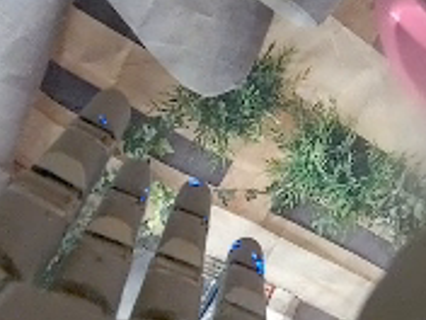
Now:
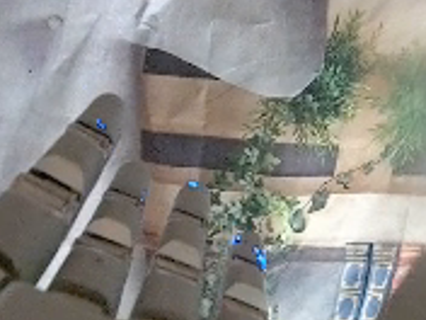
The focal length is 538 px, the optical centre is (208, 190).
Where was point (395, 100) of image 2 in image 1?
[296, 144]
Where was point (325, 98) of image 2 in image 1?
[235, 112]
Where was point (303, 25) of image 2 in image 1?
[240, 35]
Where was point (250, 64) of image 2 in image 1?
[178, 47]
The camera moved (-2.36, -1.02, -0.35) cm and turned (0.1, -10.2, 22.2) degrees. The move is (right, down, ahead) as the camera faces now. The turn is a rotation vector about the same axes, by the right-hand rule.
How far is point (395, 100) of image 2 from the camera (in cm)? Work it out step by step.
Match in image 1: (296, 144)
Lens distortion: small, but non-square pixels can throw off triangulation
Estimated depth ≈ 53.9 cm
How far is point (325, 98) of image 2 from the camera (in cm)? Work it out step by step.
Match in image 1: (235, 112)
Lens distortion: small, but non-square pixels can throw off triangulation
Estimated depth ≈ 51.4 cm
